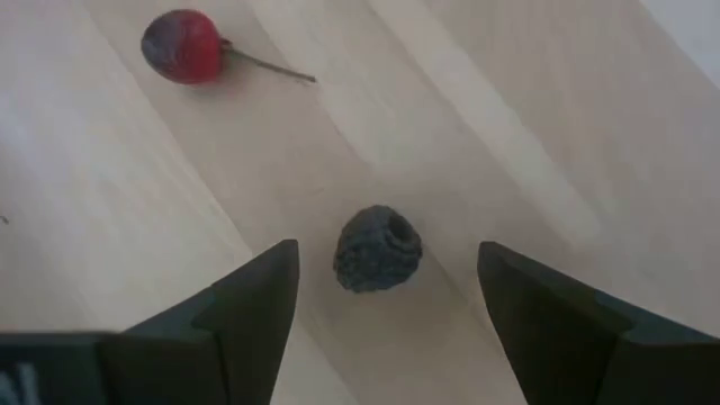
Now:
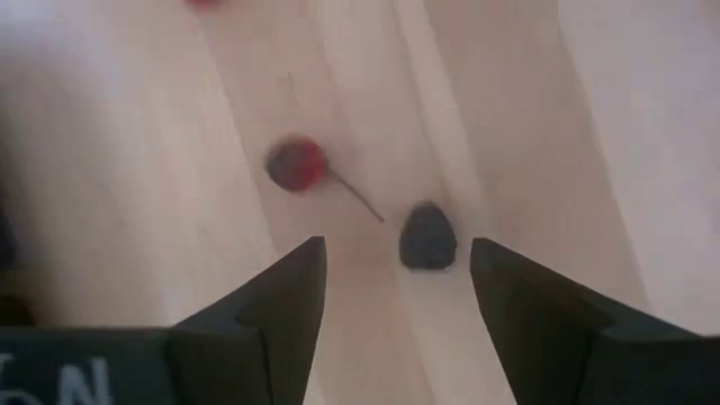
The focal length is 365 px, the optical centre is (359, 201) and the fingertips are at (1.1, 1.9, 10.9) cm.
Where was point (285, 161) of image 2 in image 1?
[160, 35]
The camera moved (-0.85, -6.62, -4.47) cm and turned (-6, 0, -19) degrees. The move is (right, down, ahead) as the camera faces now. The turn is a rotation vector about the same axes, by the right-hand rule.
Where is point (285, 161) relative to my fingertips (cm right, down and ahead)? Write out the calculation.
Match in image 1: (160, 35)
Lens distortion: small
With the camera's turn undone = (160, 35) rotated by (6, 0, 19) degrees = (223, -74)
Shift in y = -74 − 161 = -235 px
Pixels from centre = -74 − 201 = -275 px
Depth = (focal length × move down − pixels from centre × move ahead) / shift = (365 × (-6.62) − (-275) × (-4.47)) / (-235) = (-2416.3 − 1229.25) / (-235) = -3645.55 / (-235) = 15.5 cm
Right of the camera = (x − centre x) × depth / focal length = (285 − 359) × 15.5 / 365 = -3.1 cm
Down from the camera = (y − centre y) × depth / focal length = (161 − 201) × 15.5 / 365 = -1.7 cm
Offset = (right, down, depth) − fingertips = (-3.1, -1.7, 15.5) − (1.1, 1.9, 10.9) = (-4.2, -3.6, 4.6) cm
If I closed now, would that point be between the fingertips? no
